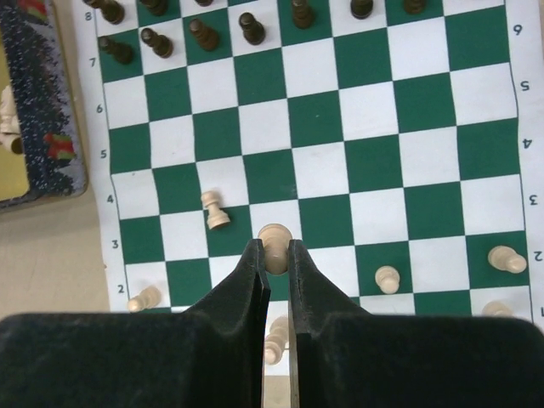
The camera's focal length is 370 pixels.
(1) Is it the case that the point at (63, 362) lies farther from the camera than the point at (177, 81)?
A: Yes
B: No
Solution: B
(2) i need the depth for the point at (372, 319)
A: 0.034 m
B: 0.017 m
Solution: A
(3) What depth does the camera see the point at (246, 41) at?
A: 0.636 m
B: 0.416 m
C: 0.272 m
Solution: C
